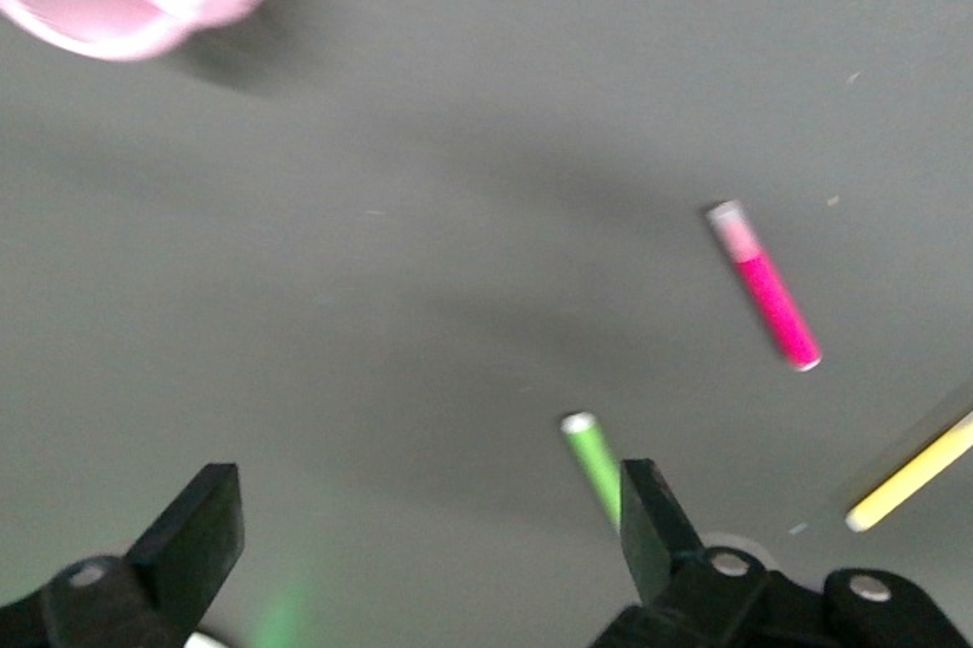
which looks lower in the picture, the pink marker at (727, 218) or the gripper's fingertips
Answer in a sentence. The gripper's fingertips are lower in the picture.
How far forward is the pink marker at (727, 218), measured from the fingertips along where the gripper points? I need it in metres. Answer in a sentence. Only counting the approach direction, the pink marker at (727, 218) is forward of the fingertip plane by 0.233 metres.
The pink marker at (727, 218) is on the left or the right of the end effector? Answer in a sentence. Measured against the claw, the pink marker at (727, 218) lies right.
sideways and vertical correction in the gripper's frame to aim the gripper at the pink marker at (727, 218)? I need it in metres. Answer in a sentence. To line the gripper up with the pink marker at (727, 218) in its own frame, it should move 0.163 metres to the right and 0.066 metres up.
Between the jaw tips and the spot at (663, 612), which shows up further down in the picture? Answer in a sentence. The spot at (663, 612) is further down in the picture.
